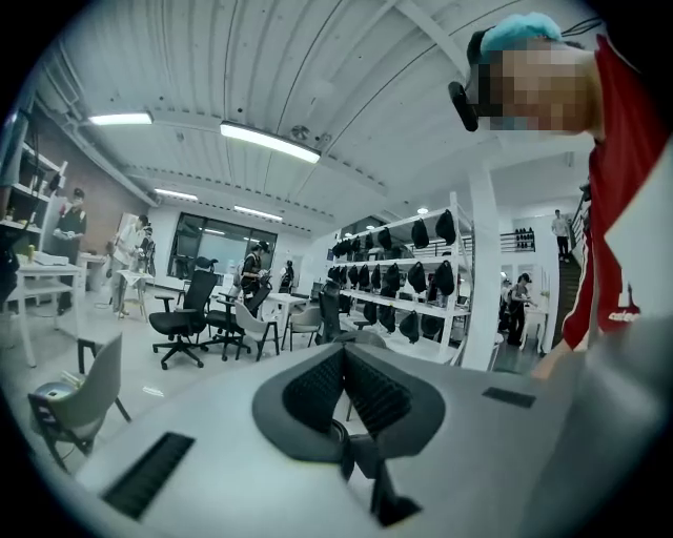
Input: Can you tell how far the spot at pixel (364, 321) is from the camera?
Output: 1.76 metres.
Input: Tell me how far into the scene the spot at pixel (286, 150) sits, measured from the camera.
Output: 1.54 metres.
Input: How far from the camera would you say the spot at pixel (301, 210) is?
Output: 3.84 metres.
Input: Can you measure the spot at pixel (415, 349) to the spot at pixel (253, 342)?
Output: 2.24 metres.
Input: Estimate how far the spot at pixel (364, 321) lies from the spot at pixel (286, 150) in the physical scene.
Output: 2.17 metres.
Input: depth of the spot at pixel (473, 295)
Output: 1.20 metres.
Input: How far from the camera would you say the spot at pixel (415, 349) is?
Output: 1.30 metres.
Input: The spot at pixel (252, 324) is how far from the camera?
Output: 1.41 metres.
